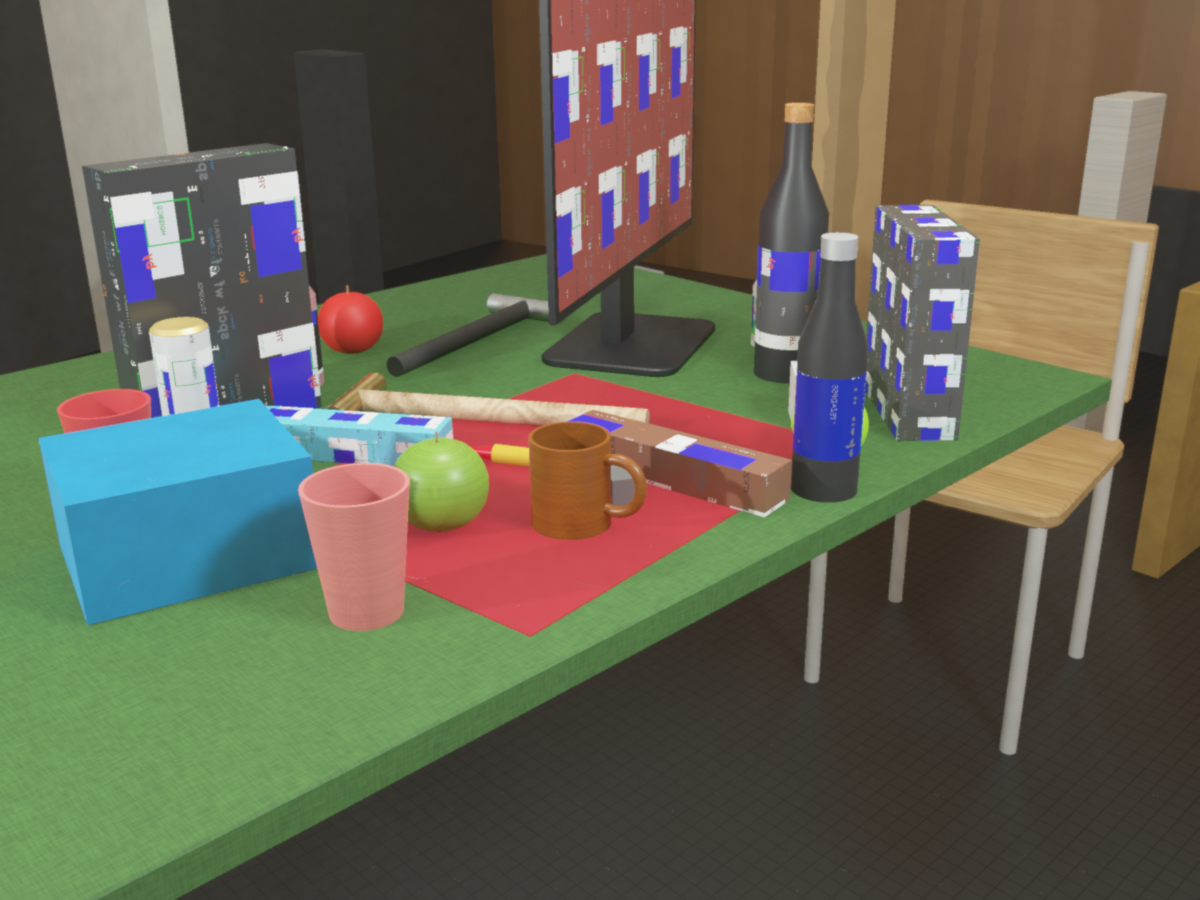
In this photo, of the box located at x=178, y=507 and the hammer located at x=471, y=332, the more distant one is the hammer.
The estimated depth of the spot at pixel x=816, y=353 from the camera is 1.03 m.
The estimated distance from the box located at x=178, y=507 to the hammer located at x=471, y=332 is 0.66 m.
